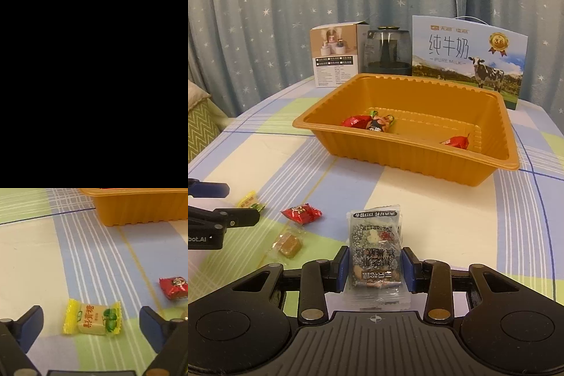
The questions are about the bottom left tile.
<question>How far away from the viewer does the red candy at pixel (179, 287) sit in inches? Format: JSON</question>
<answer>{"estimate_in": 7.2}</answer>
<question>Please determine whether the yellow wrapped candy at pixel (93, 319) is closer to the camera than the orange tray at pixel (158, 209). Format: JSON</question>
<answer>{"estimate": true}</answer>
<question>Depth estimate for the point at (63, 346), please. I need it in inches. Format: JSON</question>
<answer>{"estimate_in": 6.8}</answer>
